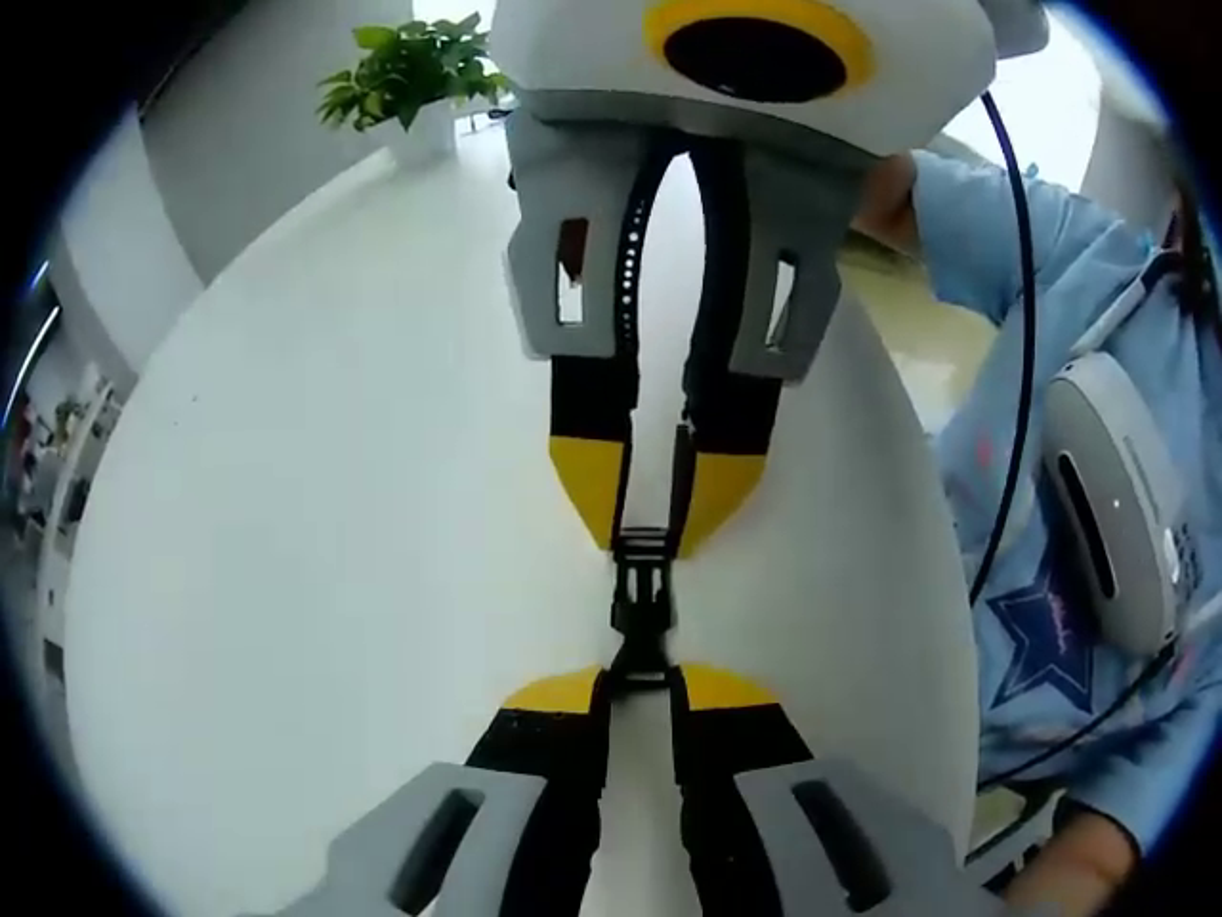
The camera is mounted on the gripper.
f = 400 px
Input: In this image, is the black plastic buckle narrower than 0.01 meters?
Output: No
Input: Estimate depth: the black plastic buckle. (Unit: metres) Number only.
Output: 0.134
